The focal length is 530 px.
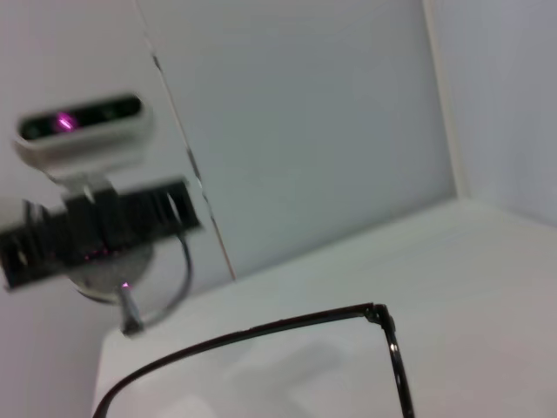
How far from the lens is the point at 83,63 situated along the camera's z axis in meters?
0.681

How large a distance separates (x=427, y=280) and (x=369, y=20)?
38.3cm

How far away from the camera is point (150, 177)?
29.07 inches

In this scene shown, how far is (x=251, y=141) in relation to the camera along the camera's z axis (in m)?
0.765

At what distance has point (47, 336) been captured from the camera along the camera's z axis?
758mm

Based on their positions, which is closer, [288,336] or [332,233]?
[288,336]

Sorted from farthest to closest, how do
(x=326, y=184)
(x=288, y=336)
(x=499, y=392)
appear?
1. (x=326, y=184)
2. (x=288, y=336)
3. (x=499, y=392)

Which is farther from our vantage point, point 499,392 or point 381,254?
point 381,254

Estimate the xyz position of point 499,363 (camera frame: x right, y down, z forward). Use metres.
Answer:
(0.191, 0.136, 0.473)

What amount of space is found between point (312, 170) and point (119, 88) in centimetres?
29.6

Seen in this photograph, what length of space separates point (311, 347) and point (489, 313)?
19.1 centimetres

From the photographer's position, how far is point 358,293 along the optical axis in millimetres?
674

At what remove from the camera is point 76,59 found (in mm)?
678

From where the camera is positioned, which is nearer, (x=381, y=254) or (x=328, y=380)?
(x=328, y=380)

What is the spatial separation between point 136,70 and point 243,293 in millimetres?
340

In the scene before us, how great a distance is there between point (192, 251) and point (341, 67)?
348 mm

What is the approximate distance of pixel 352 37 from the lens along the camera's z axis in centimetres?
76.6

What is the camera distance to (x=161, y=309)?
790mm

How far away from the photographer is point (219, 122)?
29.33 inches

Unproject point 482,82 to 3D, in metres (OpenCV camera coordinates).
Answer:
(0.268, -0.173, 0.719)

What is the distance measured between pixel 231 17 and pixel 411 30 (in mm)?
269

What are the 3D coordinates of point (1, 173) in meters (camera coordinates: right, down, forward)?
(-0.368, -0.048, 0.691)

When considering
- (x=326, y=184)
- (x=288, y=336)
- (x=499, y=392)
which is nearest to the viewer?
(x=499, y=392)
